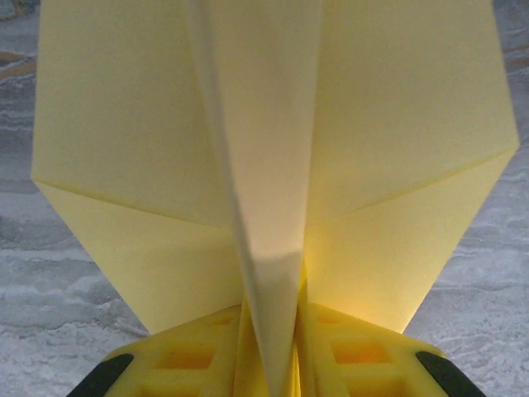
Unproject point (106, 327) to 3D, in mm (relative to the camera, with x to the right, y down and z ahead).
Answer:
(-45, 36, 90)

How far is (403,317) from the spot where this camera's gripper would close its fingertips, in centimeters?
3.9

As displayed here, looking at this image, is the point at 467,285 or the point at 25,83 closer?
the point at 25,83

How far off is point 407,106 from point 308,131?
0.025 metres

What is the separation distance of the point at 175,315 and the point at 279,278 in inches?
1.40

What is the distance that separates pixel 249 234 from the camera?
7.5 centimetres

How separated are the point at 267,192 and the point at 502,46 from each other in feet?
0.223

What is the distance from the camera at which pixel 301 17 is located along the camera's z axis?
0.232 ft

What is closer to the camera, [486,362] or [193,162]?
[193,162]

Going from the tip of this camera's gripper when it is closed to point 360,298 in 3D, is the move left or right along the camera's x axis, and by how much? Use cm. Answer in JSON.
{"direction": "right", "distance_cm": 2.5}

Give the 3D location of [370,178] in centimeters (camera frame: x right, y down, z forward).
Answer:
(2.6, -0.5, 8.2)

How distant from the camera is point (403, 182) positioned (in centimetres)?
8.2

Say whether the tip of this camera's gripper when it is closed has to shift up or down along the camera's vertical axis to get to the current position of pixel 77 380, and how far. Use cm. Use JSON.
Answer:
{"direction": "down", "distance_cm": 1.8}

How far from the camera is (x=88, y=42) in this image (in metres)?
0.071

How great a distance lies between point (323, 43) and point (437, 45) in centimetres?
2.8

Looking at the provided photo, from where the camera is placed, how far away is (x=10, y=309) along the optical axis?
0.086 metres

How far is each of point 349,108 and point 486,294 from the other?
0.071 metres

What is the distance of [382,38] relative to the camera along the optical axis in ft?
0.245

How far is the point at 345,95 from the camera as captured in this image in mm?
77

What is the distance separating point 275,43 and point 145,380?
7.1 cm

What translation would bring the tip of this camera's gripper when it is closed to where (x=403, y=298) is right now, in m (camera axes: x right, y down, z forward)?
(0.038, -0.006, 0.001)

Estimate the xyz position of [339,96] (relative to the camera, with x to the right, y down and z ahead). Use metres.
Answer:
(0.017, -0.024, 0.077)

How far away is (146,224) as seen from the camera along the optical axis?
0.266 feet

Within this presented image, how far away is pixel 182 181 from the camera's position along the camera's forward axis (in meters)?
0.079

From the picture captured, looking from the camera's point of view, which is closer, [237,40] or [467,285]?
[237,40]
